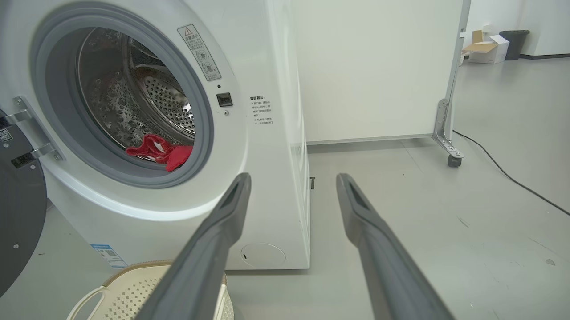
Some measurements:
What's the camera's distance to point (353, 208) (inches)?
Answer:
Approximately 3.2 inches.
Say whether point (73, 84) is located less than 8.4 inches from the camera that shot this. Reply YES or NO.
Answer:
NO
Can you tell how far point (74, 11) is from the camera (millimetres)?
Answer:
Looks like 286 millimetres.
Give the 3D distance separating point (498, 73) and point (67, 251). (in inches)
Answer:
118.6 inches
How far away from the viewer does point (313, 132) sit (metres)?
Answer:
That's 1.002 metres.
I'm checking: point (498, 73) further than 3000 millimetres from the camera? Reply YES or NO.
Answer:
NO
